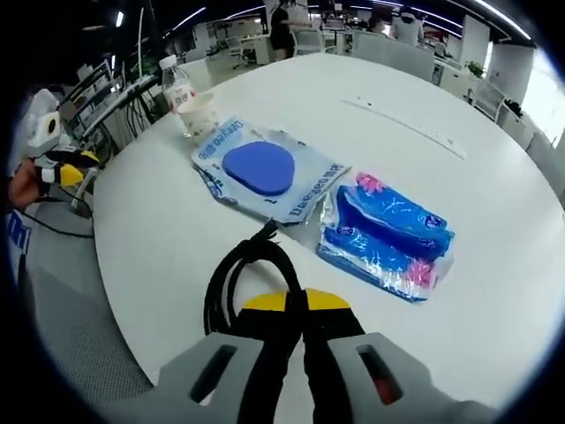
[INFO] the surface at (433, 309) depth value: 12.4 centimetres.
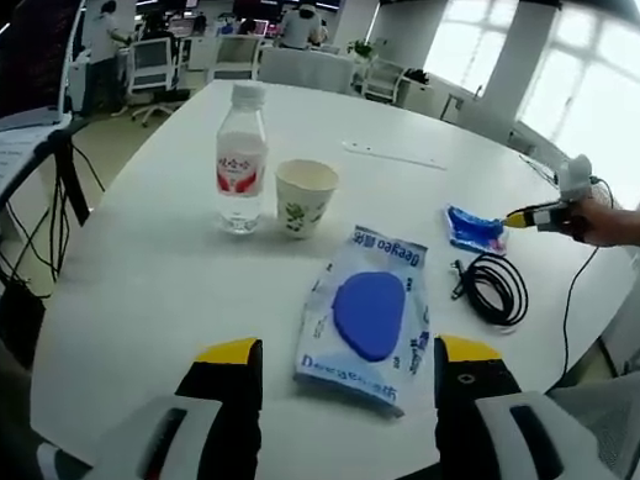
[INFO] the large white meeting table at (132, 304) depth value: 21.1 centimetres.
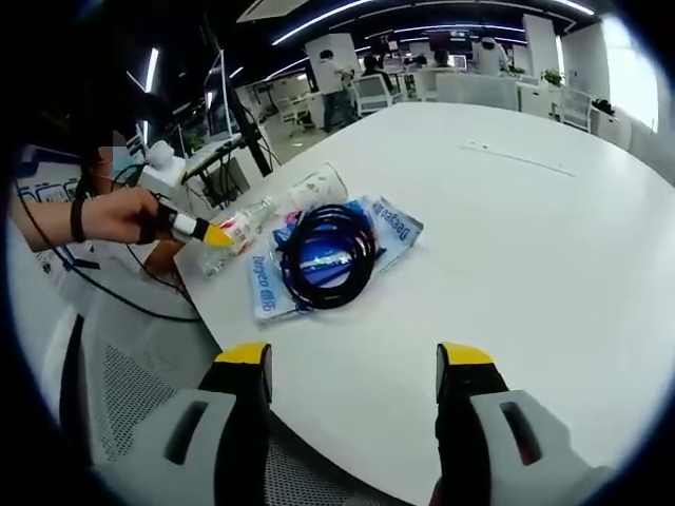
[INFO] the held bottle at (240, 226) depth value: 32.5 centimetres.
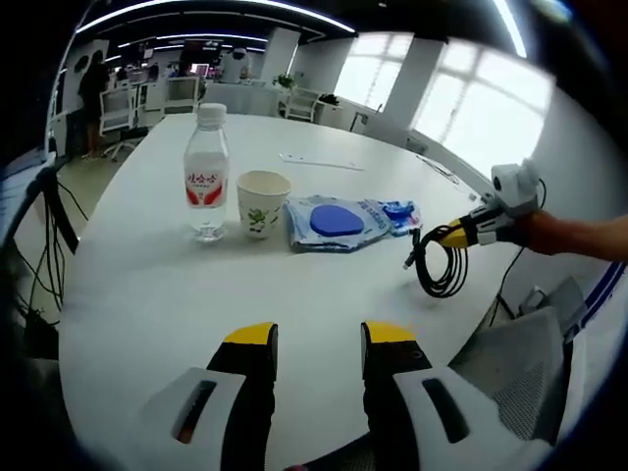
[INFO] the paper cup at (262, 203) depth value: 24.6 centimetres.
